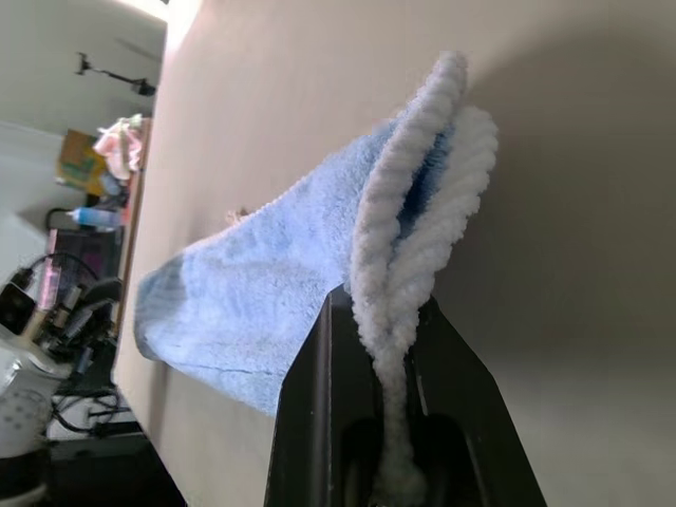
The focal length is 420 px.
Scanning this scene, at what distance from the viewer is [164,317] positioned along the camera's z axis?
0.294 metres

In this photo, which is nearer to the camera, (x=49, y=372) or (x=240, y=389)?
(x=240, y=389)

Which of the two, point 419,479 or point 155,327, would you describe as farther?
point 155,327

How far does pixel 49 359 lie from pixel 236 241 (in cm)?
30.0

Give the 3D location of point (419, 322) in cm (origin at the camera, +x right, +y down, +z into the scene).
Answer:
(1.4, 1.1, 6.7)

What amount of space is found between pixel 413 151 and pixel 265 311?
103 mm

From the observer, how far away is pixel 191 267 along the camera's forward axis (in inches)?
10.04

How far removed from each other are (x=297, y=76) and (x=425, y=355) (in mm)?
234

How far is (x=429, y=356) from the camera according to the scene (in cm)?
6.3

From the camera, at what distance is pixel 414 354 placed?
0.206 ft

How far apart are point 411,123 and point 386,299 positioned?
0.117 ft

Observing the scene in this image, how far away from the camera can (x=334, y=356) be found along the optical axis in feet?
0.204

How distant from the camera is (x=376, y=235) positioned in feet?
0.237

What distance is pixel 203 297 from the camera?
0.235 metres

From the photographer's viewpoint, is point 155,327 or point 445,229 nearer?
point 445,229

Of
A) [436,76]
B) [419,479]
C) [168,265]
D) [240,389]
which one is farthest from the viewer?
[168,265]

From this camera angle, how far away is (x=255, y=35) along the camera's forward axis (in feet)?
1.086

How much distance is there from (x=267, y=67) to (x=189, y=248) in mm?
143

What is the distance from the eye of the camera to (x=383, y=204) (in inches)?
2.91

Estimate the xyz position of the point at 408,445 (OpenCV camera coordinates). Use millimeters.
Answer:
(11, 29, 61)

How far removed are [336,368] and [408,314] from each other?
0.015 meters

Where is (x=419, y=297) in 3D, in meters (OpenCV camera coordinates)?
(0.014, 0.007, 0.068)

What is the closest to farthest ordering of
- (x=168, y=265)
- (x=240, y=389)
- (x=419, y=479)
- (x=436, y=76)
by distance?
(x=419, y=479) < (x=436, y=76) < (x=240, y=389) < (x=168, y=265)
